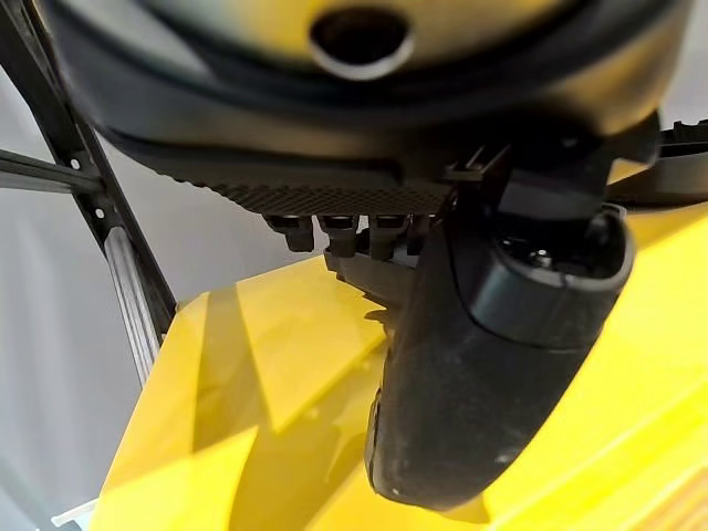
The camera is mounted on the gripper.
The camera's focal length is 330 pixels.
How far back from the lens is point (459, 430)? Estimated at 7.2 cm.
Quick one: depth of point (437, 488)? Its depth is about 8.5 cm.
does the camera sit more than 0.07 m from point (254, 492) yes
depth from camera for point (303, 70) I'd estimate 5.0 cm.
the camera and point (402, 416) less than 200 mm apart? yes
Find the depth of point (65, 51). It's roughly 4.7 cm from the lens.
